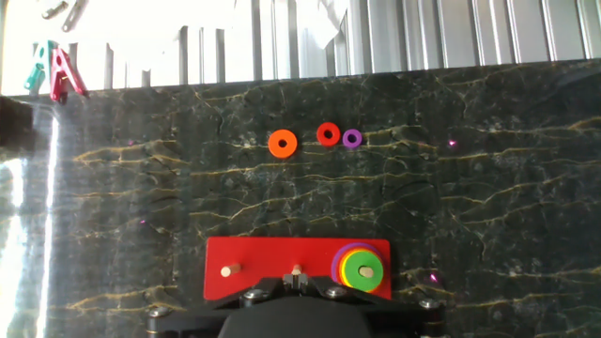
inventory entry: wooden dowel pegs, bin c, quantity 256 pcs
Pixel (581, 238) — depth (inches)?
16.9 in
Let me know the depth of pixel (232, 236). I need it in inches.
16.9 in
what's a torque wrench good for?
it lets you tighten a bolt or nut to a specific torque.
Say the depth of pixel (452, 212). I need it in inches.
17.1 in
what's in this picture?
a dark gripper over a black marbled surface, with a red pegged base holding some stacked coloured rings and a few more rings lying loose.
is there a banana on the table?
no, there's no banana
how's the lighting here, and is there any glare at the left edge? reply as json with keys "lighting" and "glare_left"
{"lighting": "bright", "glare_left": true}
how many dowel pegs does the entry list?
256 pcs
